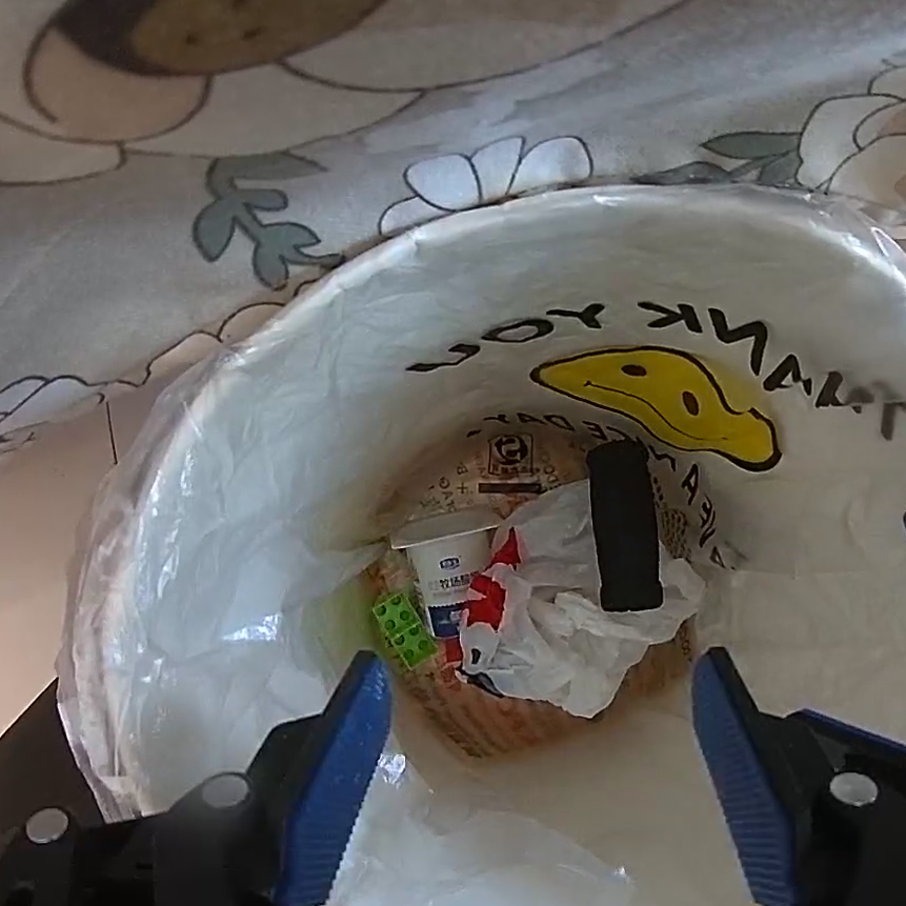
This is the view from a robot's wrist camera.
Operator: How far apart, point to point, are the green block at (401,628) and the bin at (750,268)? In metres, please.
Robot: 0.284 m
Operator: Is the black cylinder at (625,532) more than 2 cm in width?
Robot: yes
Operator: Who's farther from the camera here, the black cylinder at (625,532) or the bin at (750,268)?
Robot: the black cylinder
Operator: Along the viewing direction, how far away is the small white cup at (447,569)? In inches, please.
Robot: 13.7 in
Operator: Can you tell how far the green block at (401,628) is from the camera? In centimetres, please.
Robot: 36.4 cm
